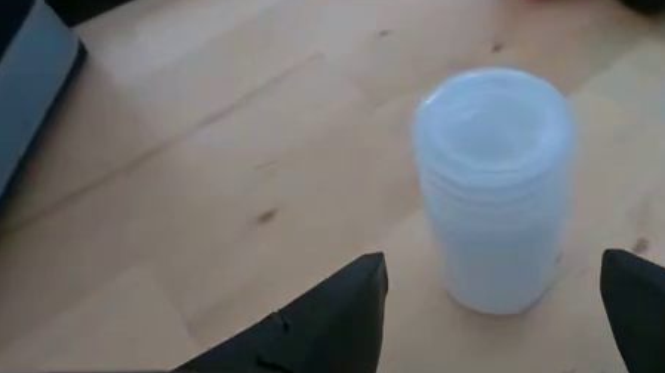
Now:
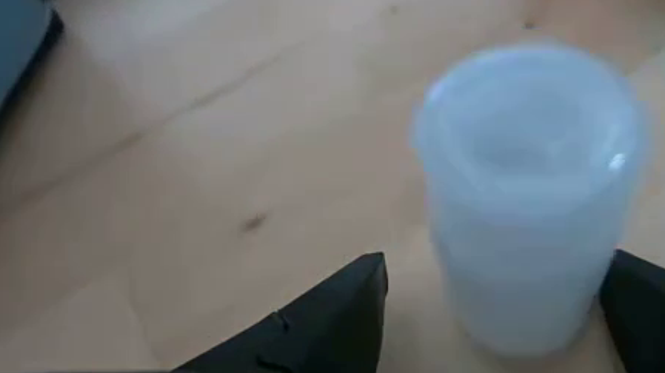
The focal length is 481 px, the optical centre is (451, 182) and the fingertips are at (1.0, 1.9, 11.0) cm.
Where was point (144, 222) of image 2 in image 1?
[168, 221]
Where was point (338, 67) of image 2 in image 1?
[333, 86]
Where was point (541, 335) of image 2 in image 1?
[511, 294]
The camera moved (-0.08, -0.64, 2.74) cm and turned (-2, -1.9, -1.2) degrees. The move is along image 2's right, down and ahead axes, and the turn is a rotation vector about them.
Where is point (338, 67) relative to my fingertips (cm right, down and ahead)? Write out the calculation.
Match in image 1: (333, 86)
Lens distortion: small, but the parallax is too slight for a reliable depth
Depth by eye ≈ 16.8 cm
Right of the camera = (x − centre x) × depth ÷ focal length = (338 − 451) × 16.8 ÷ 481 = -3.9 cm
Down from the camera = (y − centre y) × depth ÷ focal length = (67 − 182) × 16.8 ÷ 481 = -4.0 cm
Offset = (right, down, depth) − fingertips = (-3.9, -4.0, 16.8) − (1.0, 1.9, 11.0) = (-4.9, -5.9, 5.8) cm
Between the fingers? no
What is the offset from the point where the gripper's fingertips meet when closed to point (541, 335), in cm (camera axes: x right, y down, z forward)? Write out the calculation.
Match in image 1: (511, 294)
Lens distortion: small
Without the rotation = (511, 294) rotated by (2, 1.9, 1.2) degrees = (525, 278)
Parallax in y = 278 − 335 = -57 px
Pixels from centre = 278 − 182 = 96 px
Depth = (focal length × move down − pixels from centre × move ahead) ÷ parallax = (481 × (-0.64) − 96 × 2.74) ÷ (-57) = (-307.84 − 263.04) ÷ (-57) = -570.88 ÷ (-57) = 10.0 cm
Right of the camera = (x − centre x) × depth ÷ focal length = (541 − 451) × 10.0 ÷ 481 = 1.9 cm
Down from the camera = (y − centre y) × depth ÷ focal length = (335 − 182) × 10.0 ÷ 481 = 3.2 cm
Offset = (right, down, depth) − fingertips = (1.9, 3.2, 10.0) − (1.0, 1.9, 11.0) = (0.9, 1.3, -1.0) cm
Between the fingers? yes
